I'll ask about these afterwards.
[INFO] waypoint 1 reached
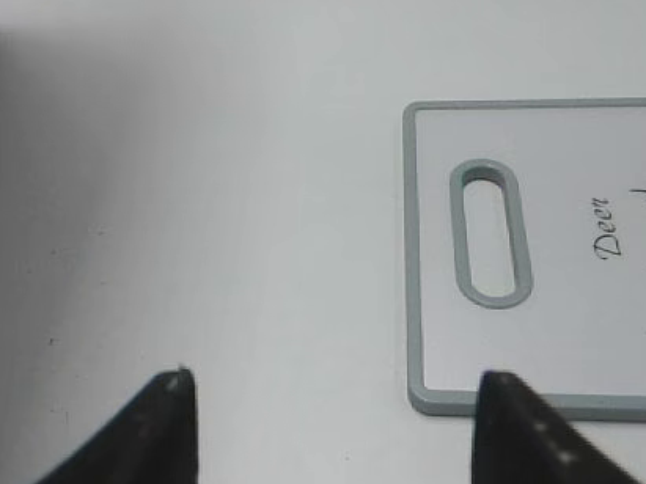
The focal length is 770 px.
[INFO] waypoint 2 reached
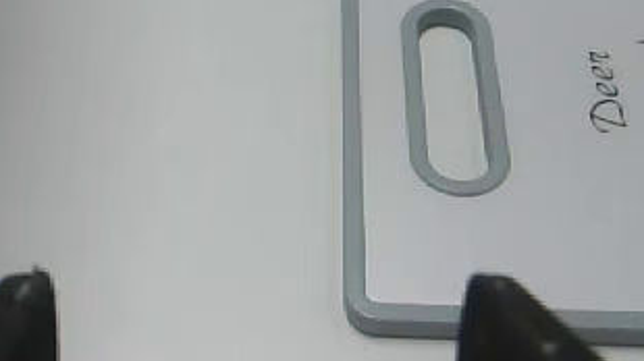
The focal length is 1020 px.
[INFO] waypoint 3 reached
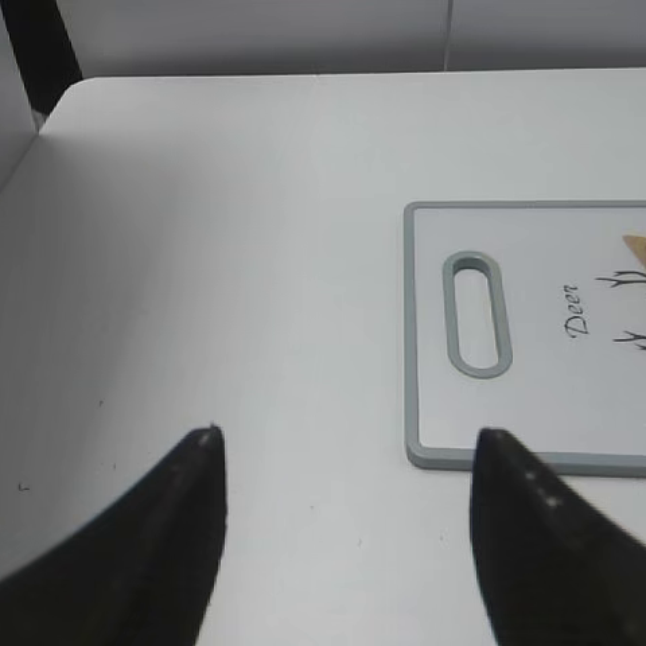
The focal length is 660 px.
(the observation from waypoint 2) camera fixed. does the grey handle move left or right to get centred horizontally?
Left
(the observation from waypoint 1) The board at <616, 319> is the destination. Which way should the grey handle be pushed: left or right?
Right
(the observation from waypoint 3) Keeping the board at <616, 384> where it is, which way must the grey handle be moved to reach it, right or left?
Right
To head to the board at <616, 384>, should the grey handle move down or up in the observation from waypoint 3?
Down
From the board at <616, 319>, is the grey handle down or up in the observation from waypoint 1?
Up
